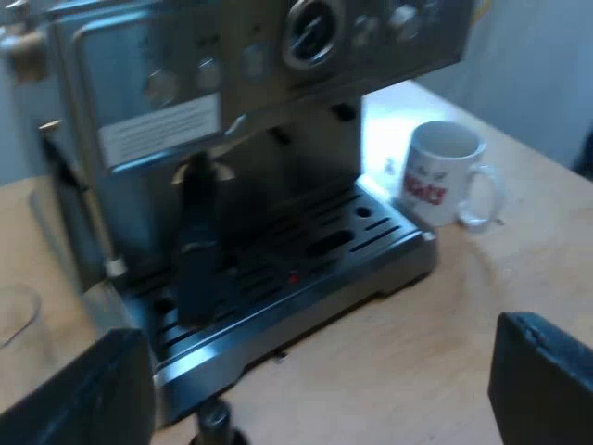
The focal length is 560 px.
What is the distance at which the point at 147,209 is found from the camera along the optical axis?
1.544 ft

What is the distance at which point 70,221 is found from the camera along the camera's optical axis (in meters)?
0.445

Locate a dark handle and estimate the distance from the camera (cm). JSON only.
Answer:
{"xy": [195, 260], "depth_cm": 32.0}

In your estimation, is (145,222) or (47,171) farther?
(145,222)

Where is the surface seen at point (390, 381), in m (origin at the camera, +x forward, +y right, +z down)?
(0.491, 0.075, 0.126)

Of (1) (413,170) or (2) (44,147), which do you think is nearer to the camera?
(2) (44,147)

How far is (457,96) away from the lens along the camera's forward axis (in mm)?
1655

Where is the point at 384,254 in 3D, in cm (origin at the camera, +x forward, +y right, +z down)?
(53.0, 7.6, 1.7)

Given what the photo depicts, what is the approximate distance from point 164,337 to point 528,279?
1.229 ft

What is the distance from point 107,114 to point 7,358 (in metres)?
0.304

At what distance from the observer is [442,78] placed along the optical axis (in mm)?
1670

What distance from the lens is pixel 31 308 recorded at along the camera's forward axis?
0.535 meters

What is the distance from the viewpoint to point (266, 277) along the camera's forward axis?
50.2 centimetres

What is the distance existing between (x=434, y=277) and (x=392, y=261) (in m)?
0.079

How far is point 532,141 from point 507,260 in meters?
1.005

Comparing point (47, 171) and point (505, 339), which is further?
point (47, 171)

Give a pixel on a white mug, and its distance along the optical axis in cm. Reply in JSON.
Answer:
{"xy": [443, 173], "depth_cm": 59.6}

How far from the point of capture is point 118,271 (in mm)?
463

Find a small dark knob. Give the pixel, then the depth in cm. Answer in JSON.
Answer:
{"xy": [213, 419], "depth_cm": 38.3}

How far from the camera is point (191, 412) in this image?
0.461m
